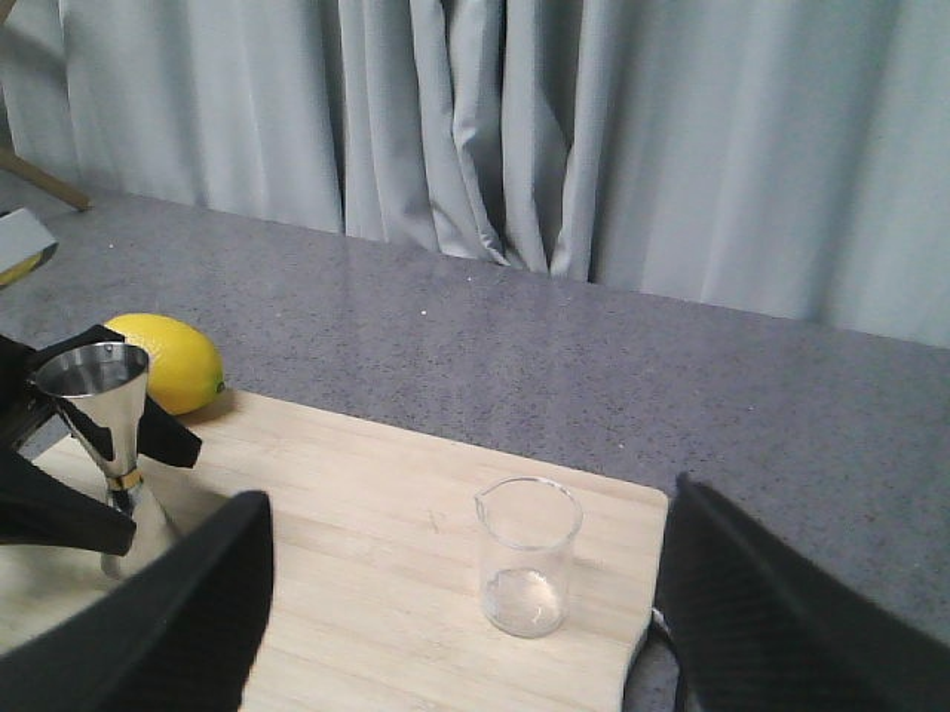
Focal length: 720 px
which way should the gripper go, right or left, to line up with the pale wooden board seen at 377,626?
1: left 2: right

1

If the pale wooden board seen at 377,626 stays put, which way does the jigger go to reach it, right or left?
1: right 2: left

1

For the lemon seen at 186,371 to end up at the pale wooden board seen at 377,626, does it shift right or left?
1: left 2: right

2

